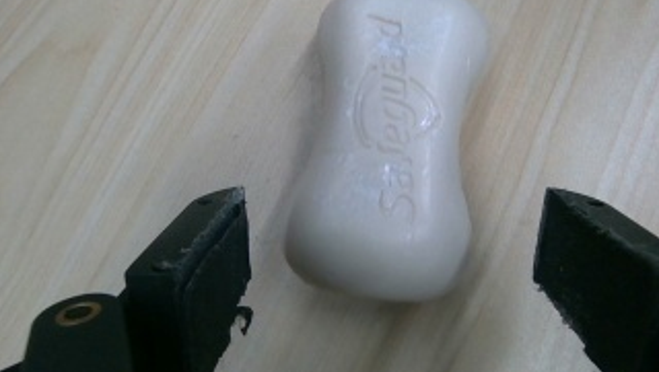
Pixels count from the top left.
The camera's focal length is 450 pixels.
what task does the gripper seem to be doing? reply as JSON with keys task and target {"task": "lining up to grasp", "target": "bar of soap"}
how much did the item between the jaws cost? I can't tell its price from a photo.
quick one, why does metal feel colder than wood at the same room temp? Metal conducts heat away from your skin faster than wood does.
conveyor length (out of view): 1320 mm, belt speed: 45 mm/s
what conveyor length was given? 1320 mm
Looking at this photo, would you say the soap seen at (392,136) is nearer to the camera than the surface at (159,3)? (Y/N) Y.
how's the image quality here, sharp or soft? It's a bit soft and grainy, though the main shapes are still clear.
